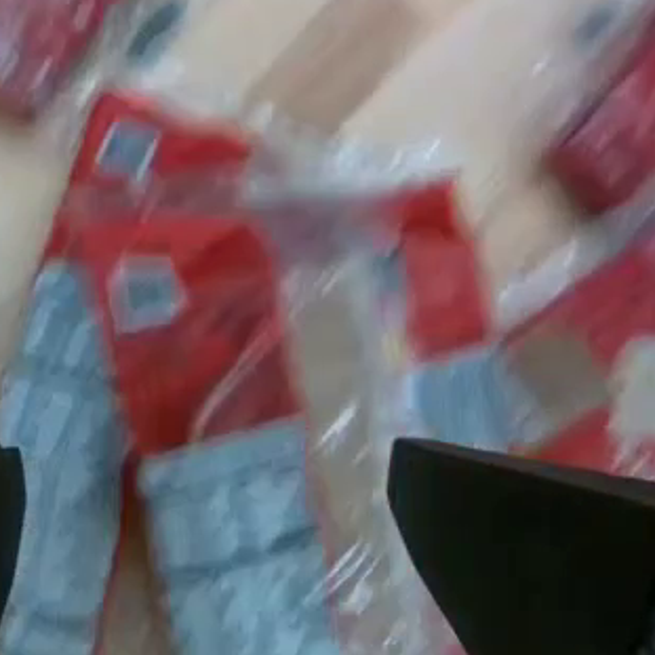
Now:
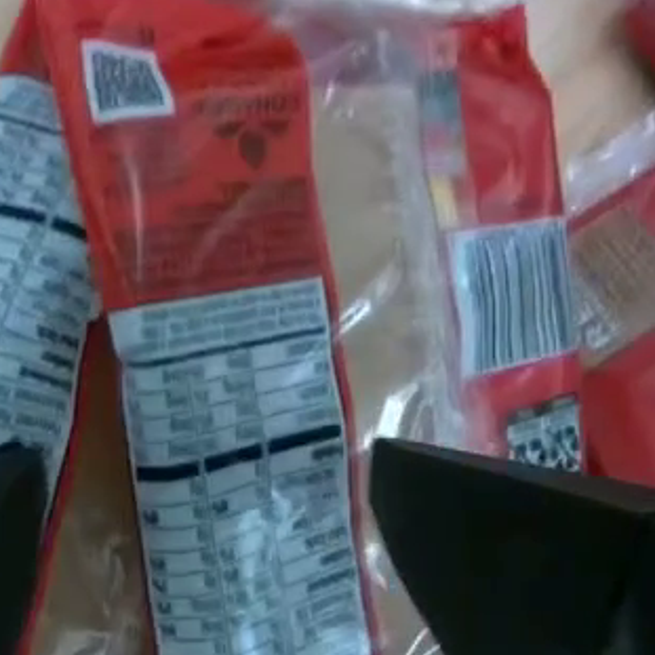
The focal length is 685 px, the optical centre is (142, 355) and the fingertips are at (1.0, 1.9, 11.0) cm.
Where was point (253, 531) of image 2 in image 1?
[252, 614]
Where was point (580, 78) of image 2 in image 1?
[513, 209]
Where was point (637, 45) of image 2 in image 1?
[563, 174]
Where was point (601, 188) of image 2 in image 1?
[530, 307]
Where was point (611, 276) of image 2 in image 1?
[543, 379]
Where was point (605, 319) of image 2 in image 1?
[540, 413]
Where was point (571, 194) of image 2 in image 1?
[505, 315]
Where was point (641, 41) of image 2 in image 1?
[566, 171]
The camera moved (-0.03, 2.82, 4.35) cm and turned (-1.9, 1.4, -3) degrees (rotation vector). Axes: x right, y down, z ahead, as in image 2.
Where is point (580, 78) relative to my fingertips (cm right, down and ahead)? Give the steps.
Same point in image 1: (513, 209)
Lens distortion: small
With the camera's turn undone = (513, 209) rotated by (1.9, -1.4, 3) degrees = (502, 206)
Parallax in y = 206 - 78 = 128 px
Pixels from centre = 206 - 355 = -149 px
Depth = (focal length * move down - pixels from centre * move ahead) / parallax = (685 * 2.82 - (-149) * 4.35) / 128 = (1931.7 - (-648.15)) / 128 = 2579.85 / 128 = 20.2 cm
Right of the camera: about 13.1 cm
Down from the camera: about -8.3 cm
Offset = (right, down, depth) - fingertips = (13.1, -8.3, 20.2) - (1.0, 1.9, 11.0) = (12.1, -10.2, 9.2) cm
If I closed now, would that point be between the fingertips? no
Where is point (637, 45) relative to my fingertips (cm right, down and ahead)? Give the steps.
Same point in image 1: (563, 174)
Lens distortion: small
With the camera's turn undone = (563, 174) rotated by (1.9, -1.4, 3) degrees = (553, 174)
Parallax in y = 174 - 45 = 129 px
Pixels from centre = 174 - 355 = -181 px
Depth = (focal length * move down - pixels from centre * move ahead) / parallax = (685 * 2.82 - (-181) * 4.35) / 129 = (1931.7 - (-787.35)) / 129 = 2719.05 / 129 = 21.1 cm
Right of the camera: about 15.5 cm
Down from the camera: about -9.7 cm
Offset = (right, down, depth) - fingertips = (15.5, -9.7, 21.1) - (1.0, 1.9, 11.0) = (14.5, -11.6, 10.1) cm
If I closed now, would that point be between the fingertips? no
